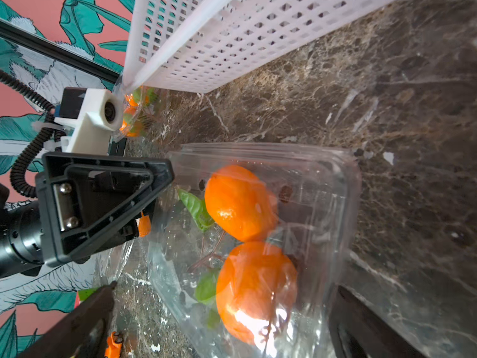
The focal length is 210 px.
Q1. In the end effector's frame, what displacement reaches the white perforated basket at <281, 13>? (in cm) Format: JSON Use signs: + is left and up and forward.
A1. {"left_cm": -4.0, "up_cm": 11.4, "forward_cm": 10.8}

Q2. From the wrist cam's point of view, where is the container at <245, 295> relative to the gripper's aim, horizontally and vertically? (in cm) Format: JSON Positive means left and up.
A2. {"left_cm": -1.6, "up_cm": -3.2}

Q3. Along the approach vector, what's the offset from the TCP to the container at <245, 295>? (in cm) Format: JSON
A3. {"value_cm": 2.3}

